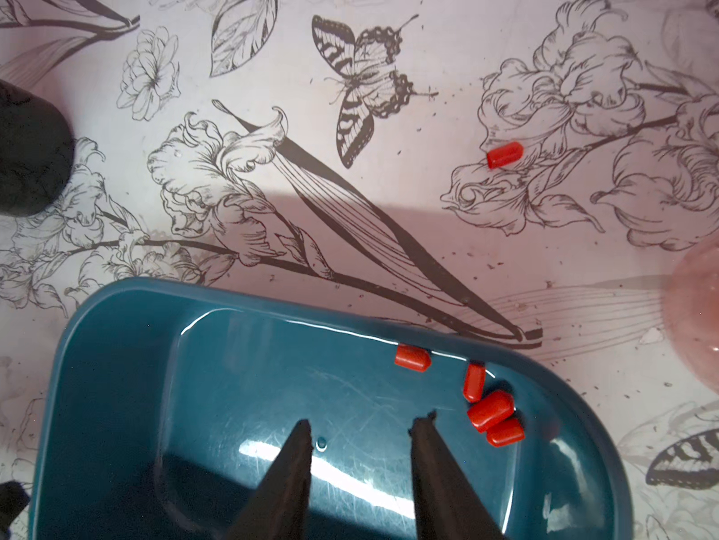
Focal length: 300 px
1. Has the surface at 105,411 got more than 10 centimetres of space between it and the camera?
Yes.
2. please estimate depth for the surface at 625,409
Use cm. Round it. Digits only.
15
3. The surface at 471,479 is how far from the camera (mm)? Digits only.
166
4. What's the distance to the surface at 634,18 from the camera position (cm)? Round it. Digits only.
16
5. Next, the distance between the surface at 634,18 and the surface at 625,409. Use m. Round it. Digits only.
0.19
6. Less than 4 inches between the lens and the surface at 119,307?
No.
